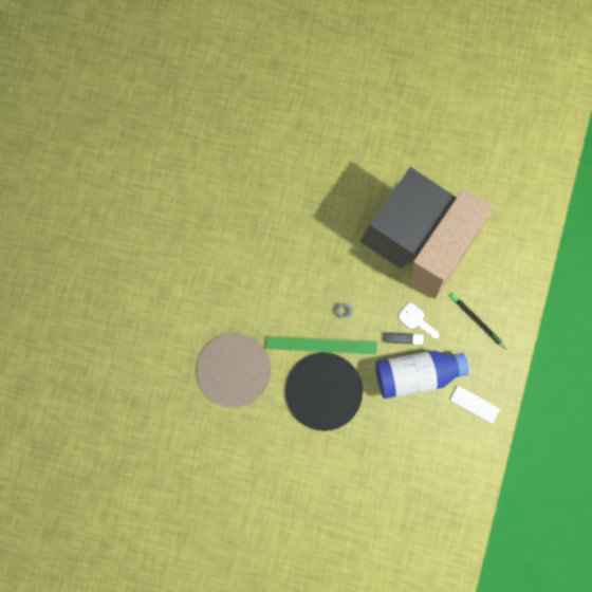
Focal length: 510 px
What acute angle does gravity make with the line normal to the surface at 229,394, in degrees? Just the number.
0
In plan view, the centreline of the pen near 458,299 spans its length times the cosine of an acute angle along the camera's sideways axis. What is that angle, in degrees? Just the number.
46
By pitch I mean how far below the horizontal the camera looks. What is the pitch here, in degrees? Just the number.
86
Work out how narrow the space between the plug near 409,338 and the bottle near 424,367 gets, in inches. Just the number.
0.6
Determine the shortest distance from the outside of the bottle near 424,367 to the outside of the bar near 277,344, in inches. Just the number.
0.4
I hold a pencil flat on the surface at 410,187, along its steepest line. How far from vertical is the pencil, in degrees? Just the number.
90
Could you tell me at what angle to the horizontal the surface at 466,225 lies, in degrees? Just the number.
12
